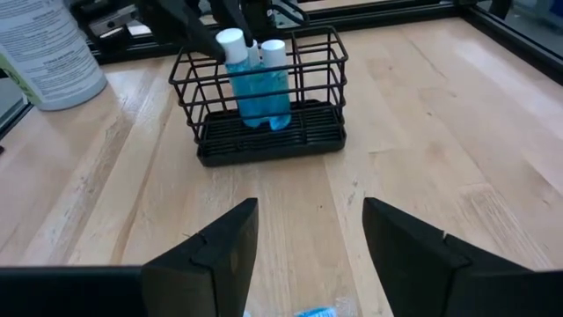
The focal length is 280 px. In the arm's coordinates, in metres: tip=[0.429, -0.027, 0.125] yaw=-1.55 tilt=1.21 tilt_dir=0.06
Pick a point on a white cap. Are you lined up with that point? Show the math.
White cap: at (274, 54)
Where the gripper would land if lowered vertically: below the picture
Gap right in the picture ≈ -0.021 m
Gap up in the picture ≈ 0.186 m
Picture right, in the arm's axes = (cos(yaw), sin(yaw)) = (cos(-1.55), sin(-1.55)) = (0.021, -1.000)
Picture up, in the arm's axes = (-sin(yaw), cos(yaw)) = (1.000, 0.021)
Move = gap right * picture right + gap up * picture up = -0.021 * (0.021, -1.000) + 0.186 * (1.000, 0.021) = (0.186, 0.025) m
New position = tip + move = (0.429, -0.027) + (0.186, 0.025) = (0.615, -0.002) m
Distance to move = sqrt(0.186^2 + 0.025^2) = 0.188 m
Lined up (within 0.02 m)? 0.188 >= 0.02, so no
